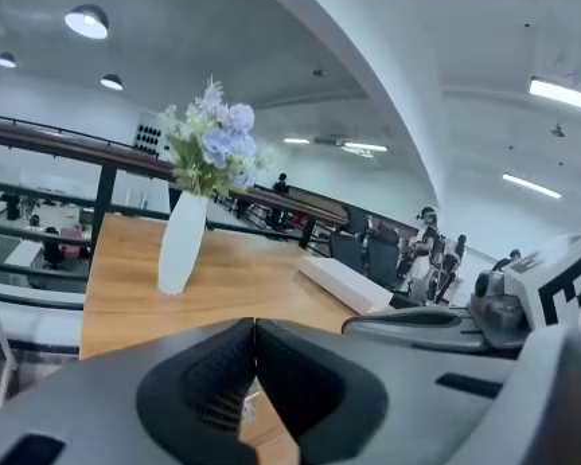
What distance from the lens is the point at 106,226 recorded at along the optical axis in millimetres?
455

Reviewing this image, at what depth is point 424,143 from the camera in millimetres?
2375

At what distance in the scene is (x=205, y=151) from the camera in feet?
0.789

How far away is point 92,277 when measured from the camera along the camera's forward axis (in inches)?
10.71

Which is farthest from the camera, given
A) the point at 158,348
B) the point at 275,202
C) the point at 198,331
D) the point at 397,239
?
the point at 397,239

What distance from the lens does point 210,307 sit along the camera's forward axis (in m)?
0.386

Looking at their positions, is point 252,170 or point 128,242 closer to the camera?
point 252,170

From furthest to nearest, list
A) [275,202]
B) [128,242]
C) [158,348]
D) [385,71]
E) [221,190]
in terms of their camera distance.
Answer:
[385,71] → [275,202] → [128,242] → [221,190] → [158,348]

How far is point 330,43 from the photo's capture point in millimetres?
1066

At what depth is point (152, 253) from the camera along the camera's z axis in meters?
0.459

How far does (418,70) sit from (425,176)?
5.675 ft

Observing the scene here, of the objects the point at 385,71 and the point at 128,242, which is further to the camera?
the point at 385,71

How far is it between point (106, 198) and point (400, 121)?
2421 millimetres

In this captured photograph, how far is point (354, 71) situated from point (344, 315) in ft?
5.494

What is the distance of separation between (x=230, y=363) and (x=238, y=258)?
62.0cm

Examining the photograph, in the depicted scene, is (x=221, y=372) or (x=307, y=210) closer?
(x=221, y=372)

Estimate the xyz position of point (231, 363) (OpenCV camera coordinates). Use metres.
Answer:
(-0.025, 0.061, 0.082)

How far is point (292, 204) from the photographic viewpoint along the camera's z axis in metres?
1.256

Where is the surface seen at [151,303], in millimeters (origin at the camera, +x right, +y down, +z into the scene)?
(-249, 136, 309)

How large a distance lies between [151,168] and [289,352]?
85.0cm

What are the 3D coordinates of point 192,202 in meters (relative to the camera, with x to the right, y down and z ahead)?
(-0.169, -0.052, 0.324)

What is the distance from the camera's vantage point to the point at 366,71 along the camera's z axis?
1261mm

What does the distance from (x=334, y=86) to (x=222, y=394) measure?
439.4cm
